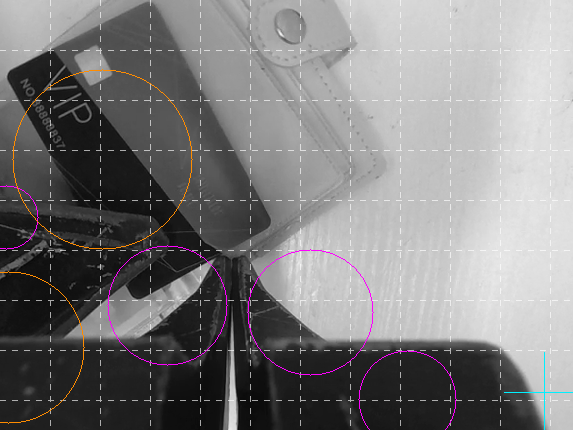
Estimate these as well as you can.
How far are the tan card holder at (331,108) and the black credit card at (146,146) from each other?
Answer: The segment joining the tan card holder at (331,108) and the black credit card at (146,146) has a length of 6.5 centimeters.
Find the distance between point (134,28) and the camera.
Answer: From the lens, point (134,28) is about 13.3 centimeters away.
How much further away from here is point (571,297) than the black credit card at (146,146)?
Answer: Point (571,297) is farther from the camera than the black credit card at (146,146) by 4.6 centimeters.
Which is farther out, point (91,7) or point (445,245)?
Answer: Comparing point (91,7) with point (445,245), the object at greater depth is point (445,245).
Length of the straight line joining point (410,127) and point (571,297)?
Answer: From point (410,127) to point (571,297) it is 9.4 centimeters.
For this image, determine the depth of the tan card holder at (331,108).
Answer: From the viewpoint of this photo, the tan card holder at (331,108) is 15.0 centimeters away.
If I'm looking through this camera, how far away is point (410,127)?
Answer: Looking through the camera, point (410,127) is about 16.1 centimeters away.
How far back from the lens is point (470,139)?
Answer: As far as I can tell, point (470,139) is 16.5 centimeters from the camera.
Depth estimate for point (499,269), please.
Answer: The z-distance from the camera to point (499,269) is 17.4 centimeters.
